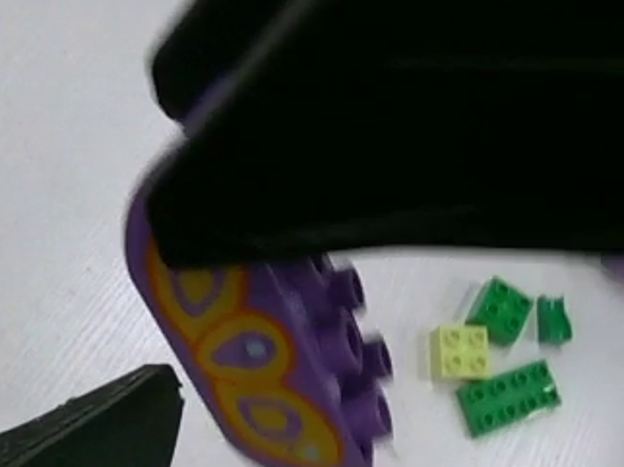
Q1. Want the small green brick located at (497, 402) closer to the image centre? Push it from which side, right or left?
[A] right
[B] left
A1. [A]

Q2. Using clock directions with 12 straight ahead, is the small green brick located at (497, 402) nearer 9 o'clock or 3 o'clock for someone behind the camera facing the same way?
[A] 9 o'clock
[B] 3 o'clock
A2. [B]

